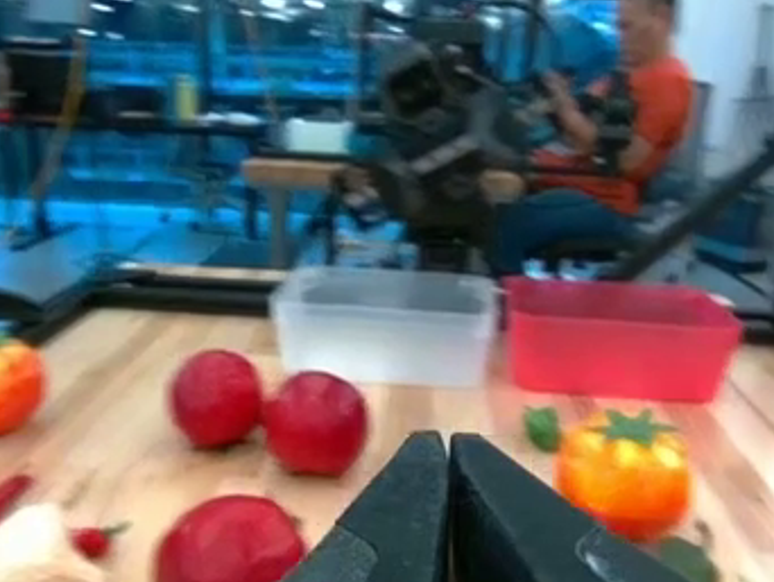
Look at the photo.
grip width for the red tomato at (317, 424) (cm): 6.4
